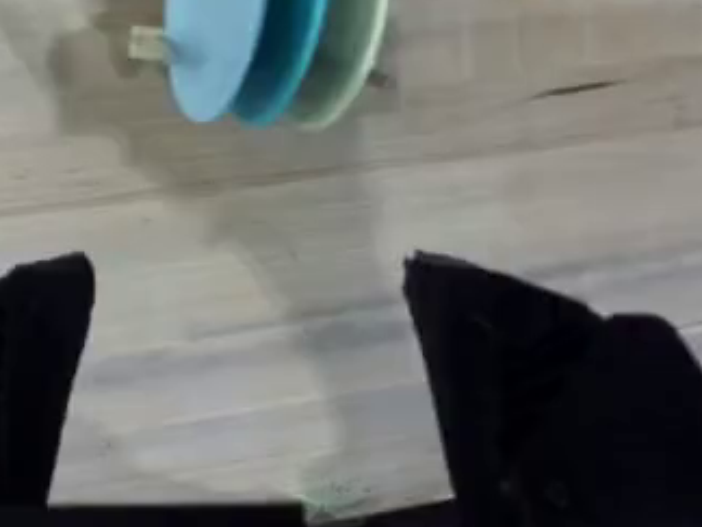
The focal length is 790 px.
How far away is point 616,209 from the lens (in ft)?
1.701

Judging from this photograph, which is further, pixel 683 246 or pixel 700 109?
pixel 683 246

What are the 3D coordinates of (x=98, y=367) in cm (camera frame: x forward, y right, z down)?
(44.8, -14.6, 6.1)

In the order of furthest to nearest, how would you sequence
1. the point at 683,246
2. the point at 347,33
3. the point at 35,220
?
1. the point at 683,246
2. the point at 35,220
3. the point at 347,33

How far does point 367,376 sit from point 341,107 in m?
0.230

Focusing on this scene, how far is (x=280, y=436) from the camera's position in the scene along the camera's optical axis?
506mm

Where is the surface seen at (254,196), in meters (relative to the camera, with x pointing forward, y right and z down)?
(0.438, -0.054, -0.038)

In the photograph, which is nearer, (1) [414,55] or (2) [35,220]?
(2) [35,220]

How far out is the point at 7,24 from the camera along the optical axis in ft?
1.186

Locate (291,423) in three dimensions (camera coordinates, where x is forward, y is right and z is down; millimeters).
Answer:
(505, -39, 101)

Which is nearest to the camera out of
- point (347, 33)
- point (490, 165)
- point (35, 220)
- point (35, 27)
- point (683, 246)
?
point (347, 33)

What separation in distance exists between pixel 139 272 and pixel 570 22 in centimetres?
27.9

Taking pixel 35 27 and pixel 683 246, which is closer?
pixel 35 27

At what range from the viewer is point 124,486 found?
0.485 meters

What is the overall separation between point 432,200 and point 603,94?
0.386 ft

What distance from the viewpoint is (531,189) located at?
49.3 centimetres

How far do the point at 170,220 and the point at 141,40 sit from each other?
0.332ft

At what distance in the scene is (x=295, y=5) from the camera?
11.73 inches

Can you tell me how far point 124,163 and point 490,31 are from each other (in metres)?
0.213

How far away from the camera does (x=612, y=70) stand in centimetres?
47.8

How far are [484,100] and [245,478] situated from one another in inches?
10.82

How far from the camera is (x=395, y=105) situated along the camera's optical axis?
17.47 inches

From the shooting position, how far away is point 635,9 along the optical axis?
46.8cm
